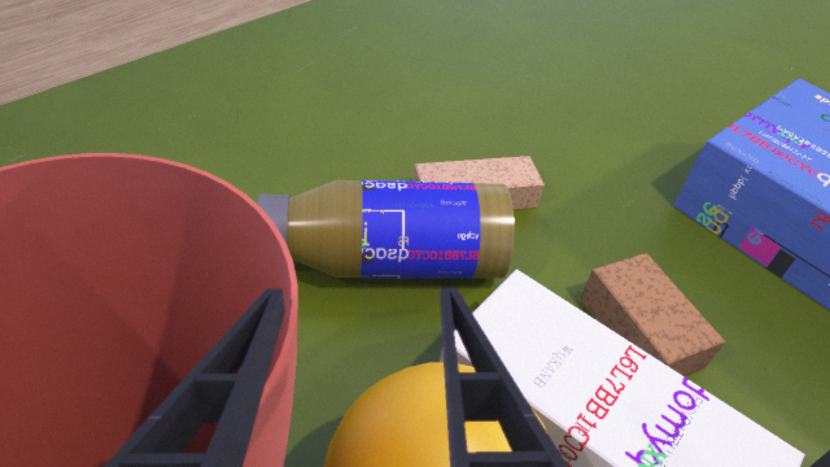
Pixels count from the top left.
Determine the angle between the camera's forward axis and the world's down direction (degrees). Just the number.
44
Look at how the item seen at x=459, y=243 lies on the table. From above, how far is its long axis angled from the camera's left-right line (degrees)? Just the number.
4
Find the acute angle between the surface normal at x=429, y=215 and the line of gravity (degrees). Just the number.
28
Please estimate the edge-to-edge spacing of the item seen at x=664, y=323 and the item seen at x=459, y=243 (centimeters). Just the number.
3.8
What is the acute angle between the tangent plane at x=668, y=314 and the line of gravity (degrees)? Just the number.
90
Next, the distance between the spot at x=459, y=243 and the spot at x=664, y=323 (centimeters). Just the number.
9.3
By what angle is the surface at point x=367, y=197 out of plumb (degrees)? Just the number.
84
